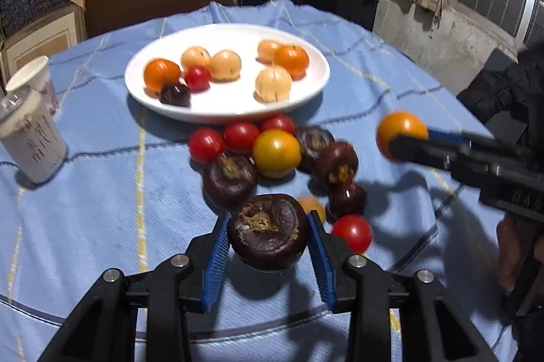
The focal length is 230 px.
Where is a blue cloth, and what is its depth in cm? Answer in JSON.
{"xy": [82, 213], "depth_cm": 14.8}
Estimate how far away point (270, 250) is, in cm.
9.9
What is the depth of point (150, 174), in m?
0.183
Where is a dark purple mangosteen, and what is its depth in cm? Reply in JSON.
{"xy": [268, 230], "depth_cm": 10.4}
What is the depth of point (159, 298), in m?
0.057
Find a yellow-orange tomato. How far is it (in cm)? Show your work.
Position in the image: (276, 153)
Opposite edges: (268, 129), (285, 177)
Apparent size = sqrt((285 - 268)^2 + (177 - 129)^2) = 51 px
Physical size ≈ 3.9 cm
Distance from the camera = focal length * physical size / apparent size = 230 * 3.9 / 51 = 17.6 cm
